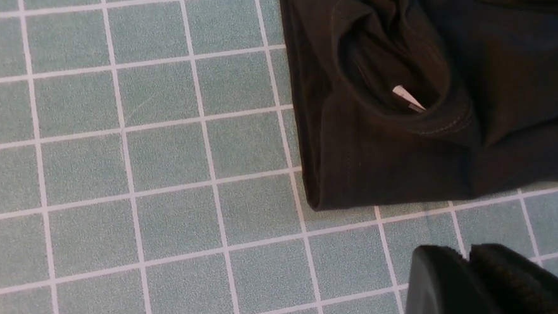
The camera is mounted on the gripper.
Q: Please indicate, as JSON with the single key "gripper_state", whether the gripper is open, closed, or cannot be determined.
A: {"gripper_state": "cannot be determined"}
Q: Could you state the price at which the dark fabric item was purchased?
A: The purchase price of the fabric item cannot be determined from the photograph.
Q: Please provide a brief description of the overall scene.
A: A dark piece of fabric lies partly folded and bunched on a green surface marked with a grid of pale lines. A small white item is visible against the fabric, and a dark, blurred object appears at the lower right edge of the image.
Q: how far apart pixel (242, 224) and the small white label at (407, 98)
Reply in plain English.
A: That's roughly 0.128 meters.
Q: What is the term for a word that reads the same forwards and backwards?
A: A palindrome.
